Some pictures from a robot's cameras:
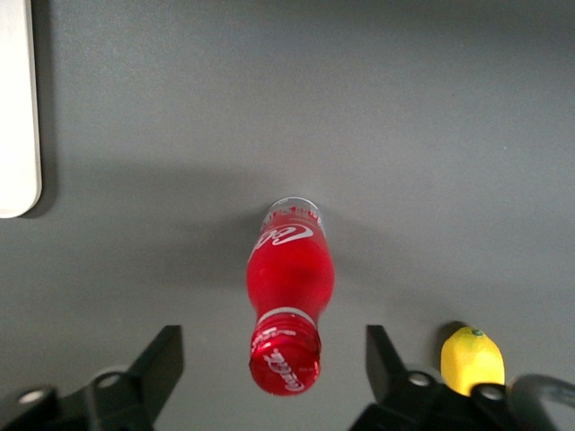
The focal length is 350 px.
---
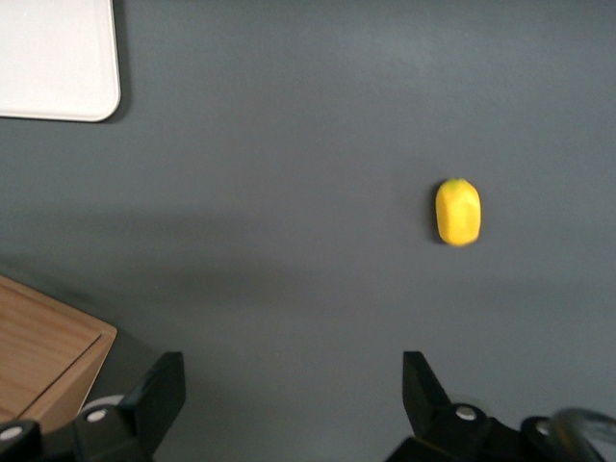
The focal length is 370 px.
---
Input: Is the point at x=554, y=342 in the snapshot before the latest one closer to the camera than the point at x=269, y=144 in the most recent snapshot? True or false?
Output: True
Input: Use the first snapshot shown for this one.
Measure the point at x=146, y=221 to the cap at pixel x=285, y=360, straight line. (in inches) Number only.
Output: 8.8
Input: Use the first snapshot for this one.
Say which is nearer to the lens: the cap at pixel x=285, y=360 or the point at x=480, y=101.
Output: cap at pixel x=285, y=360
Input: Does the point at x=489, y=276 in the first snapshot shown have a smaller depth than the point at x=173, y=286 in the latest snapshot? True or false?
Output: True
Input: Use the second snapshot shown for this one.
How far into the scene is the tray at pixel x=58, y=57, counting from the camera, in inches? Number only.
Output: 15.8
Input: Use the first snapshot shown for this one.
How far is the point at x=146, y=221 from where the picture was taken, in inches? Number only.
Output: 12.0
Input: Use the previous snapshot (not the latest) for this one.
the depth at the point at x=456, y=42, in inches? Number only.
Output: 10.4
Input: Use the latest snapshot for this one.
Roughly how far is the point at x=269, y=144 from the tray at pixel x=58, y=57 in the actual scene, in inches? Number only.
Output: 9.7
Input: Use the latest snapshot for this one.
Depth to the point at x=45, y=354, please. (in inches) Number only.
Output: 16.1
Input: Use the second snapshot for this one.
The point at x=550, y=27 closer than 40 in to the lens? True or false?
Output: True
